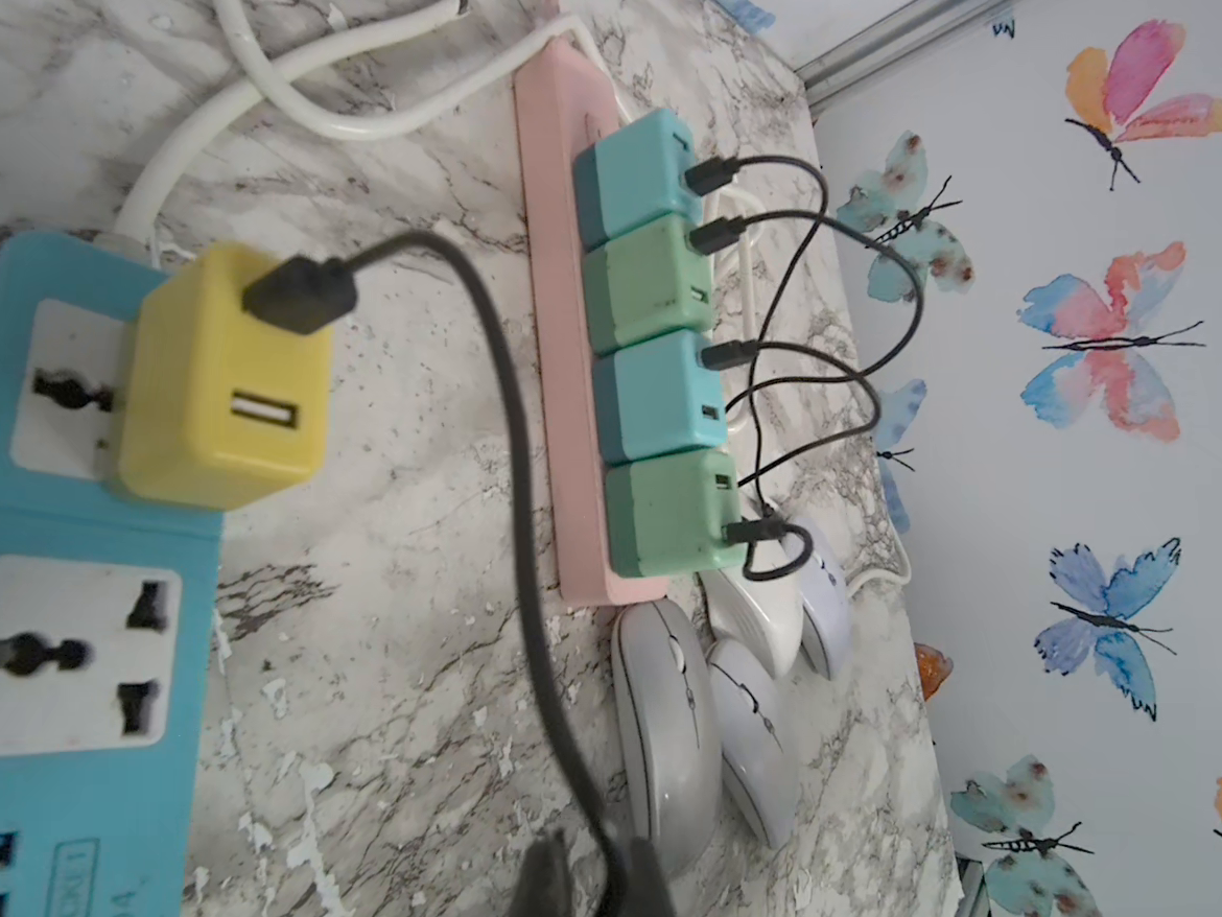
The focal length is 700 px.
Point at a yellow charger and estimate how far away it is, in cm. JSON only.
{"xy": [218, 389], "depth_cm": 12.1}
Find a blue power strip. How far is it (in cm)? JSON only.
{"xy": [36, 681], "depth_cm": 13.2}
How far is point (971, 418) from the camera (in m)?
0.655
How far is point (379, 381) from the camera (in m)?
0.238
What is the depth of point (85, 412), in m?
0.145
